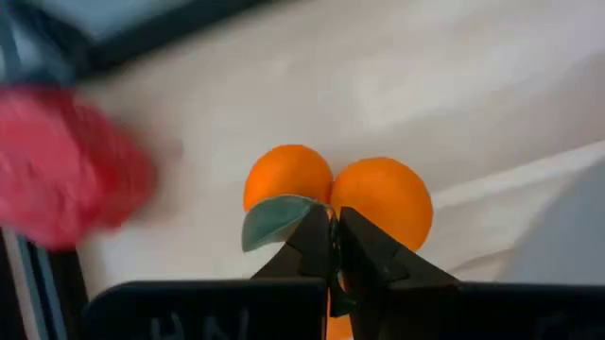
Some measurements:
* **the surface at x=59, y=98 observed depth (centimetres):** 19
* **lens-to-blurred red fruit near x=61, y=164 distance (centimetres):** 16
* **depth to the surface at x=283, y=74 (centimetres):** 21
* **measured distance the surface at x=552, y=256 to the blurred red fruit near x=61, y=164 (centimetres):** 28
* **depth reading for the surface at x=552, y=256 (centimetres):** 17
